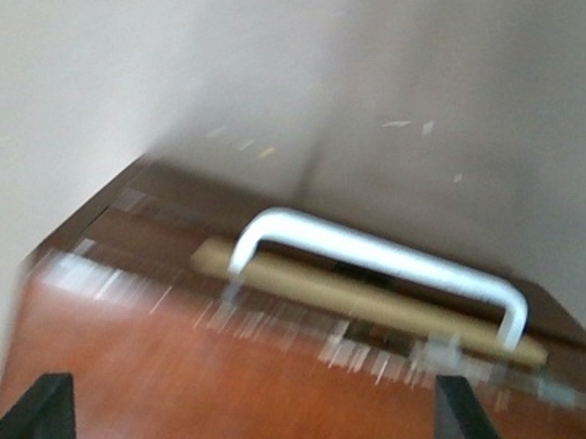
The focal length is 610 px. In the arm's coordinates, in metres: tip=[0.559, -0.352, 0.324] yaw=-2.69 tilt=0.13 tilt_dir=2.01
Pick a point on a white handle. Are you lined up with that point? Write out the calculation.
White handle: at (280, 225)
Where the gripper would land: (281, 149)
Error right in the picture ≈ 0.003 m
Error up in the picture ≈ -0.008 m
Picture right, in the arm's axes = (cos(yaw), sin(yaw)) = (cos(-2.69), sin(-2.69)) = (-0.900, -0.436)
Picture up, in the arm's axes = (-sin(yaw), cos(yaw)) = (0.436, -0.900)
Move = error right * picture right + error up * picture up = 0.003 * (-0.900, -0.436) + (-0.008) * (0.436, -0.900) = (-0.006, 0.006) m
Target = tip + move = (0.559, -0.352) + (-0.006, 0.006) = (0.553, -0.346) m
Distance to move = sqrt((-0.006)^2 + 0.006^2) = 0.008 m
Lined up (within 0.02 m)? 0.008 < 0.02, so yes
